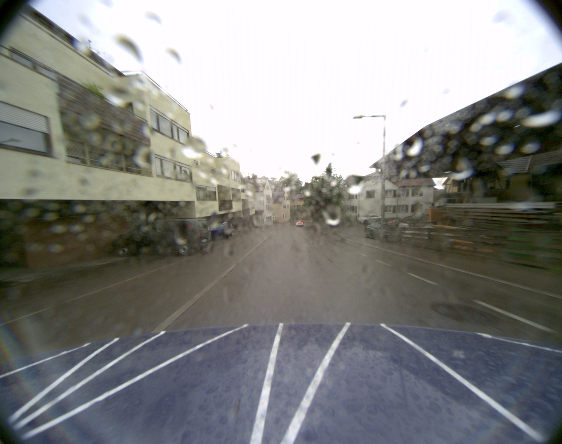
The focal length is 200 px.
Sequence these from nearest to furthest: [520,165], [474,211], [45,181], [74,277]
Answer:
[45,181]
[74,277]
[474,211]
[520,165]

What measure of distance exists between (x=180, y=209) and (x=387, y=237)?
1521 centimetres

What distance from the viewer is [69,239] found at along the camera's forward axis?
27.6 ft

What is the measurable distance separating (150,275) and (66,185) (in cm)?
435

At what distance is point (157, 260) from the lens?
9.40 meters

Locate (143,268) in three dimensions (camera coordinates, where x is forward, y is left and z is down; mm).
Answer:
(7843, 5501, 1763)

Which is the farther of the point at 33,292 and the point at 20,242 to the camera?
the point at 20,242

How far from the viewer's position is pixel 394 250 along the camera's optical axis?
34.6 ft

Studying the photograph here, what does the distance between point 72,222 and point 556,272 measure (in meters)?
16.2

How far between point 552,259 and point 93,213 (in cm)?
1655

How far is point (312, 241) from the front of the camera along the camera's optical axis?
55.1 ft

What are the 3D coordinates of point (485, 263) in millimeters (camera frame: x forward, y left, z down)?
(7703, -7934, 1546)

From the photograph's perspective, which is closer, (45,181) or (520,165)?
(45,181)

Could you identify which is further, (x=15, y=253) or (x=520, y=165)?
(x=520, y=165)

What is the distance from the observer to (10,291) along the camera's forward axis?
5.68 metres

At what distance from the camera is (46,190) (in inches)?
248

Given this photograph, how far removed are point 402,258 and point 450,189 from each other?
2747cm

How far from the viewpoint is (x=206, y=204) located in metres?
17.3

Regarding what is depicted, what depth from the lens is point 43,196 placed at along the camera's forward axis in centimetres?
622

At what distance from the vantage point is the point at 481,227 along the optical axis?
10.9 metres

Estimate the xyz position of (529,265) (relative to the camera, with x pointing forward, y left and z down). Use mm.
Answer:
(5587, -7014, 1171)

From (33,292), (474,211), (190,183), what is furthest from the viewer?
(190,183)

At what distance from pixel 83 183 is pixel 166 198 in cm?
465
